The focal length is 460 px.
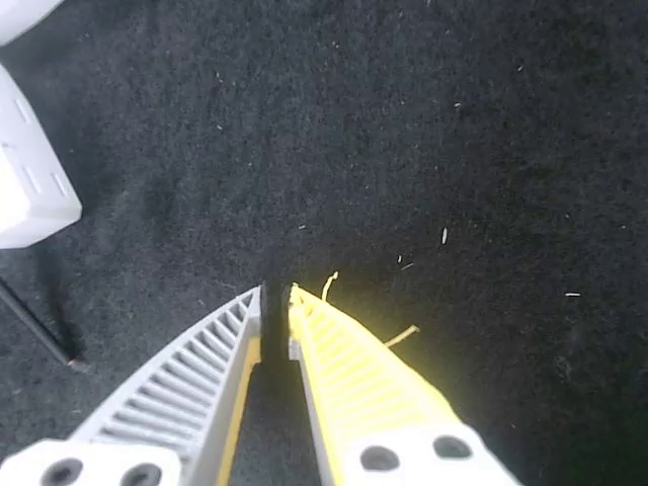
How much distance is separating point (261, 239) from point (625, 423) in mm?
109

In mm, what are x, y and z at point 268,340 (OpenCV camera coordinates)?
(-12, 29, 128)

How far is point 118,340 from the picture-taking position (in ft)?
0.422

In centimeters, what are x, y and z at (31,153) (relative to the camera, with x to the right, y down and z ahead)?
(-6.9, -2.1, 11.4)

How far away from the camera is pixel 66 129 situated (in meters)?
0.131

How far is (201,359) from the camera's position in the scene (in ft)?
0.312

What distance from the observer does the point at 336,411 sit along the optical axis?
0.259 feet

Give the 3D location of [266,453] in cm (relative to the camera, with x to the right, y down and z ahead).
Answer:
(-1.2, 5.9, 12.6)

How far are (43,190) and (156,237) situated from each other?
0.030m

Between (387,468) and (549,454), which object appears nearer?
(387,468)

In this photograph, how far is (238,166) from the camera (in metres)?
0.129

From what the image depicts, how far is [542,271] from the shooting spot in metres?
0.125

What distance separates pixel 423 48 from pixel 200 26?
2.46 inches

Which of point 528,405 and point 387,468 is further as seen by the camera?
point 528,405

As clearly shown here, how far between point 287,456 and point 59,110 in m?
0.115

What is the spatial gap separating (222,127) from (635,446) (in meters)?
0.141

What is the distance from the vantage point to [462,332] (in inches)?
4.92

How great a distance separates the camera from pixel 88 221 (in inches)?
5.11

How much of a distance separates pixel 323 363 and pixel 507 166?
7.6cm

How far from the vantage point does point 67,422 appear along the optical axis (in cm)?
12.9
